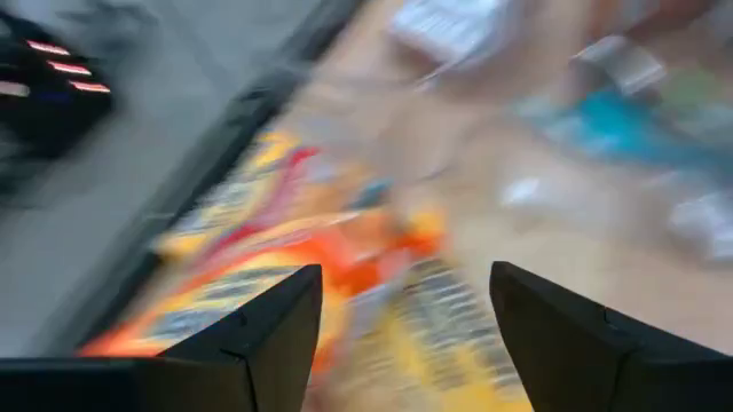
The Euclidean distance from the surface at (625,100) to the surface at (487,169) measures 5 inches.
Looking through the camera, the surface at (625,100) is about 11 inches away.
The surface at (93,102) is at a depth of 70 inches.
